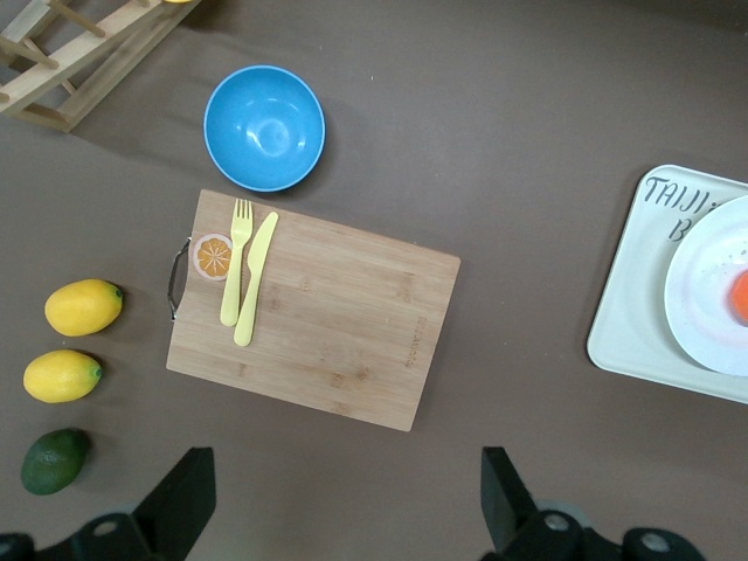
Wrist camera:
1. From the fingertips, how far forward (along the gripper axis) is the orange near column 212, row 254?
39.9 centimetres
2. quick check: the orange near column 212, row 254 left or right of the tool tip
left
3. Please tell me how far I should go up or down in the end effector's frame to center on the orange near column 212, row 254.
up by 6.6 centimetres
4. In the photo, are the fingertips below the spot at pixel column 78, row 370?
yes
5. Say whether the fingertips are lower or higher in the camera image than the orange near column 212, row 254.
lower
